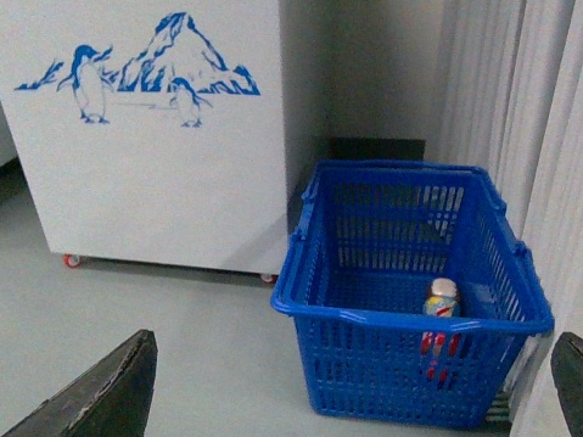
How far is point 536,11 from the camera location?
58.2 centimetres

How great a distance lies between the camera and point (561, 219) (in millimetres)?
524

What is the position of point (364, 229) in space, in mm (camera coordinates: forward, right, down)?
(926, 140, 22)

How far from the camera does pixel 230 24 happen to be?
0.699m

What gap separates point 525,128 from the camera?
2.081ft

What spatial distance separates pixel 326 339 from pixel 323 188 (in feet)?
1.124

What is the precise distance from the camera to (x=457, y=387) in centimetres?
62.2

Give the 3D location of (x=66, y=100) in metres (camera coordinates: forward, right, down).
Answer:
(0.808, -0.366, -0.191)

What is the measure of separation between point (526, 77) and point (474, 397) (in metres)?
0.427

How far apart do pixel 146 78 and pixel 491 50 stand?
1.839 ft

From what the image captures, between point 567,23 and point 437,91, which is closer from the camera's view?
point 567,23

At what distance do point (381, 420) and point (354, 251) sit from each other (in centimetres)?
34.3

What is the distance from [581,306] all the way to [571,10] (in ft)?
1.062

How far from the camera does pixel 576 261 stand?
1.569 feet

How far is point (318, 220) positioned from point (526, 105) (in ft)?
1.151

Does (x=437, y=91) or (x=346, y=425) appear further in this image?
(x=437, y=91)

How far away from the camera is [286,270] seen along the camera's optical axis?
25.23 inches

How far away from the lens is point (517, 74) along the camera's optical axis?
0.654 metres

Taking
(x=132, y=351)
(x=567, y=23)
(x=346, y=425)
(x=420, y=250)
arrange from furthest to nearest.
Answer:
(x=420, y=250) → (x=346, y=425) → (x=567, y=23) → (x=132, y=351)

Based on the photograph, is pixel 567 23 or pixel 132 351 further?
pixel 567 23

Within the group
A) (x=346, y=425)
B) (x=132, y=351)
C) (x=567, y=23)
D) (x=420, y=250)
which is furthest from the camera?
(x=420, y=250)

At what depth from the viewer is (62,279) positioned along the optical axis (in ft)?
3.192

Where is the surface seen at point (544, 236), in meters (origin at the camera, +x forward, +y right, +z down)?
(0.570, 0.306, 0.022)
